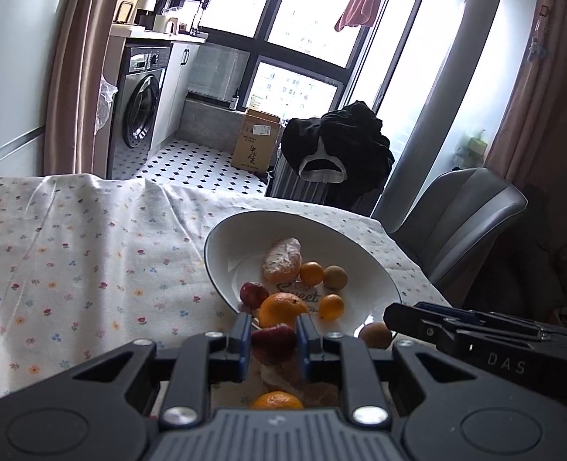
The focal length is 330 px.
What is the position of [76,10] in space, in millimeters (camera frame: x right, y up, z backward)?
(-638, 702, -680)

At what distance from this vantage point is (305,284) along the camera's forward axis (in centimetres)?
33.7

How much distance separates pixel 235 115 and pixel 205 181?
739mm

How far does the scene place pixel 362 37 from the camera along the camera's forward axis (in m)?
2.246

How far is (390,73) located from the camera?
5.568 feet

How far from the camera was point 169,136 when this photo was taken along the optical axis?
243.7 centimetres

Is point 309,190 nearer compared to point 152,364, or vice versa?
point 152,364

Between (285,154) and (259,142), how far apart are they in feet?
4.074

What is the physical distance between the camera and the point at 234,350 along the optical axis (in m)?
0.100

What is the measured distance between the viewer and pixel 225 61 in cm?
244.6

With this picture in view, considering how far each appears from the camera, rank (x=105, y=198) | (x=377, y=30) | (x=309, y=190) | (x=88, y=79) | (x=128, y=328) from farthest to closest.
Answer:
(x=377, y=30), (x=309, y=190), (x=88, y=79), (x=105, y=198), (x=128, y=328)

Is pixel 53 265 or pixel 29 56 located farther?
pixel 29 56

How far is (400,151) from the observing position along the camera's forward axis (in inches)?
51.18

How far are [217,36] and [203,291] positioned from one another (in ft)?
8.784

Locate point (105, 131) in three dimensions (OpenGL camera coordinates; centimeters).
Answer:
(-84.1, 48.0, -132.7)

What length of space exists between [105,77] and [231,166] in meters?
1.356

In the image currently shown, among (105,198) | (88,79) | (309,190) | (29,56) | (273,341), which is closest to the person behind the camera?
(273,341)

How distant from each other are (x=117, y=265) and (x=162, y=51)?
68.72 inches

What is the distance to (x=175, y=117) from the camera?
7.920ft

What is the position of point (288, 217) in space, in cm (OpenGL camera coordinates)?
(0.6, 1.6, -38.7)

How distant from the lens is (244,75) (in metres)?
2.505

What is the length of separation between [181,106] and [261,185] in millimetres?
991
